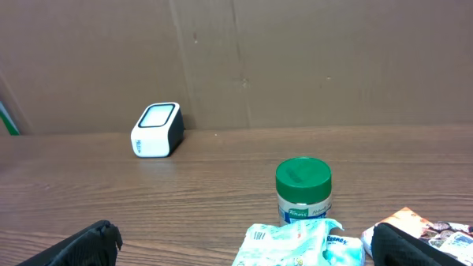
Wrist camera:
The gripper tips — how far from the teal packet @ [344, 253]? about 20.5 cm
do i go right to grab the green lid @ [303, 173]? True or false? true
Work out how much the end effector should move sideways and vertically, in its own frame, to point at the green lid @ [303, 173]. 6.2 cm right, then 8.7 cm down
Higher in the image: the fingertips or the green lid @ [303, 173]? the green lid @ [303, 173]
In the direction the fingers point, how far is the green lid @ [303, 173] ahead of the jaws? about 18.4 cm
